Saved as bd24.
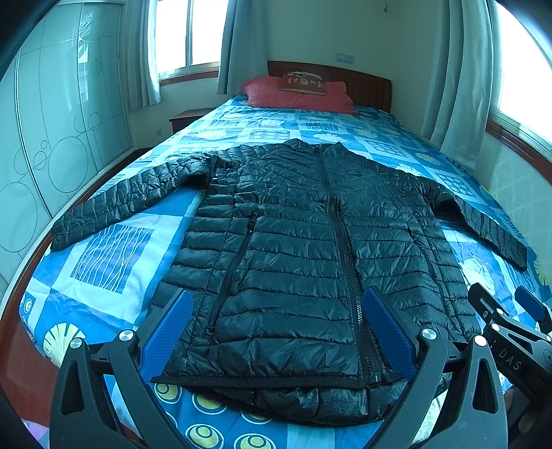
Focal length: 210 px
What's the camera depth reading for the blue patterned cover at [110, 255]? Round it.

Around 29 cm.

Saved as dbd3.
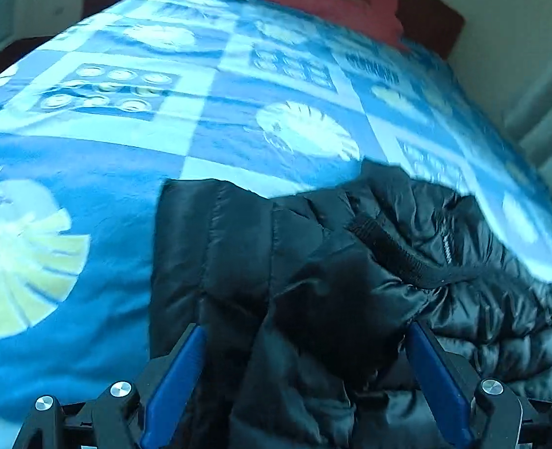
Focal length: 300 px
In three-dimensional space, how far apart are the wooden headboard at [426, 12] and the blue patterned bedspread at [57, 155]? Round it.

Around 184 cm.

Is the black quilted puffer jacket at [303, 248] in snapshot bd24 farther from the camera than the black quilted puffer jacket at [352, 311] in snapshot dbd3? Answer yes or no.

Yes.

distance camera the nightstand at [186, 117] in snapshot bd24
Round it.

Around 151 cm.

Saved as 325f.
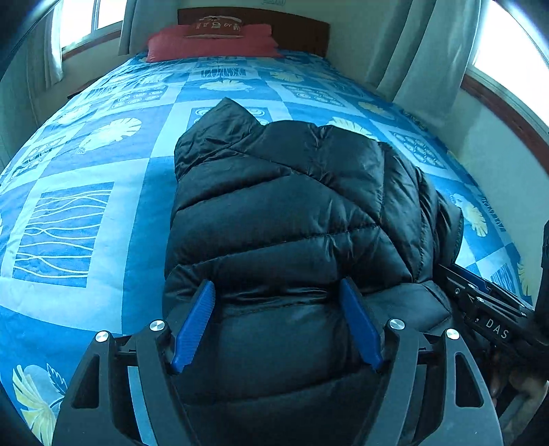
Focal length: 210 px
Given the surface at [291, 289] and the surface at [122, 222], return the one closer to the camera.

The surface at [291, 289].

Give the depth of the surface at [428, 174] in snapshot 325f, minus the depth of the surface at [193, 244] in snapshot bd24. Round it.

6 cm.

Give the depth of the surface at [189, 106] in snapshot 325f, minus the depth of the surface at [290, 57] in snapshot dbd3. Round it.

-16 cm.

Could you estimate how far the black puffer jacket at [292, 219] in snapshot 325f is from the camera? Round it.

Around 11 cm.

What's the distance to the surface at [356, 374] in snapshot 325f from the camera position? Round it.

Around 8 cm.

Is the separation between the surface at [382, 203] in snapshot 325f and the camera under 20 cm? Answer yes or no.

Yes.

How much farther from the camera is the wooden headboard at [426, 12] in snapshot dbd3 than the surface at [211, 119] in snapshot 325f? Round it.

106 cm.

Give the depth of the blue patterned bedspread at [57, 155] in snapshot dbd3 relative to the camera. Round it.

Around 20 cm.

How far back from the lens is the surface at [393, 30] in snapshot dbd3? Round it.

Around 108 cm.

